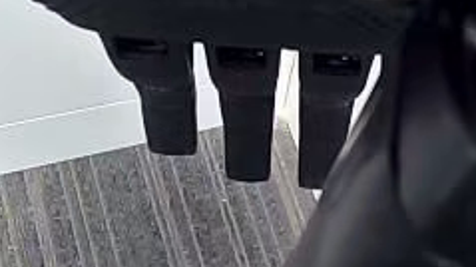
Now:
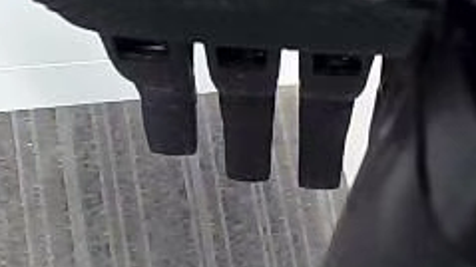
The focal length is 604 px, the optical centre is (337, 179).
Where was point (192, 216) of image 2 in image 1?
[168, 255]
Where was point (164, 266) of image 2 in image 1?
out of view
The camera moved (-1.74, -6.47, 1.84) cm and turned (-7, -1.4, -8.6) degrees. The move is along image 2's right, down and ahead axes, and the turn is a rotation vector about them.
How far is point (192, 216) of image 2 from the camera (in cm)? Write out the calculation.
Match in image 1: (168, 255)
Lens distortion: small
Corrected for the turn = (168, 255) rotated by (7, 1.4, 8.6) degrees = (181, 156)
Disparity in y = 156 - 216 = -60 px
Pixels from centre = 156 - 179 = -23 px
Depth = (focal length * move down - pixels from centre * move ahead) / disparity = (604 * (-6.47) - (-23) * 1.84) / (-60) = (-3907.88 - (-42.32)) / (-60) = -3865.56 / (-60) = 64.4 cm
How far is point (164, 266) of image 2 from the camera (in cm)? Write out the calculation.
Match in image 1: out of view, so can't triangulate
Estimated depth ~ 63.7 cm
